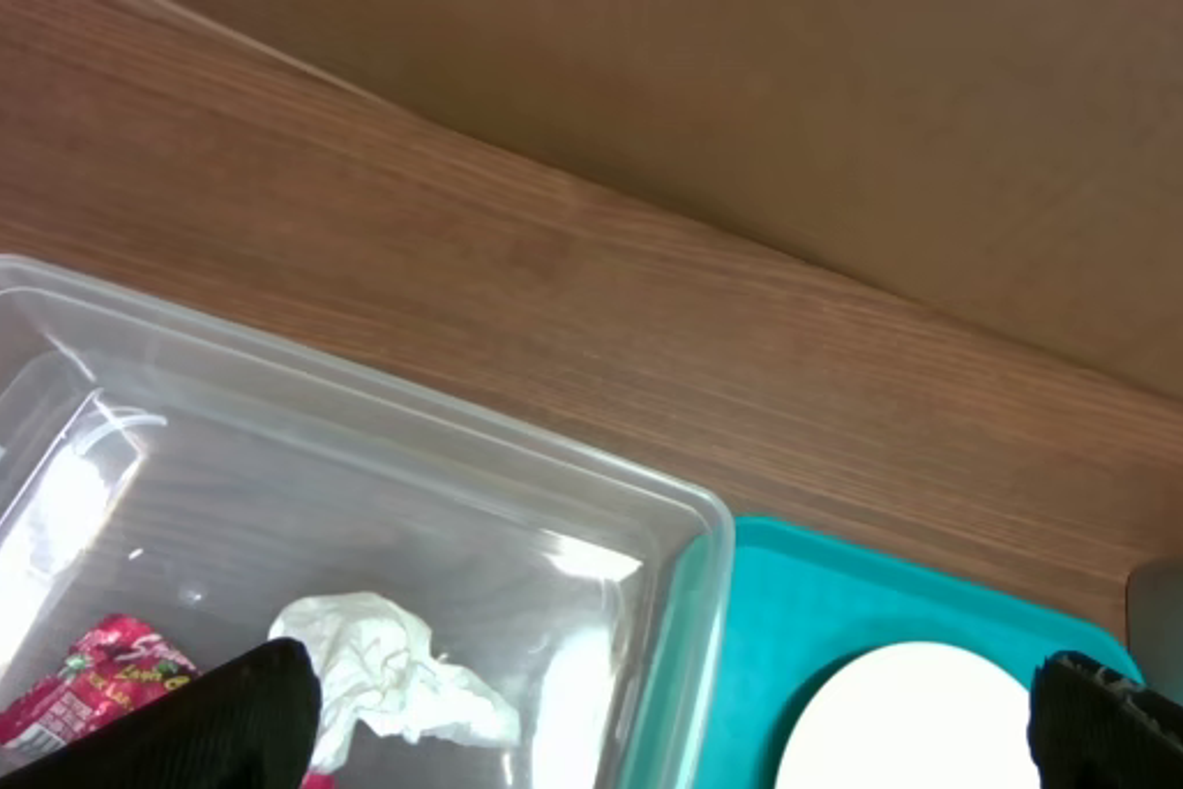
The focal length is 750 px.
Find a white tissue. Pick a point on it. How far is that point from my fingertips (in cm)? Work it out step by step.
Where the fingertips would meet: pixel (670, 682), depth ≈ 9.5 cm
White tissue: pixel (416, 695), depth ≈ 31.9 cm
Forward = object depth - fingertip depth = 31.9 - 9.5 = 22.4 cm
Right of the fingertips ≈ -11.1 cm
Down from the fingertips ≈ 8.5 cm
Total distance = √(forward² + right² + down²) = √(22.4² + (-11.1)² + 8.5²) = 26.4 cm
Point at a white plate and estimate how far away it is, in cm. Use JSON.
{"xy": [909, 741], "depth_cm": 41.2}
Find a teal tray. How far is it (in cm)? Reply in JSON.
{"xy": [826, 600], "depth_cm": 43.0}
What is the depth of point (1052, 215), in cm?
43.2
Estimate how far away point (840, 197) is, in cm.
46.2
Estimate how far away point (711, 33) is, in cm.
38.1
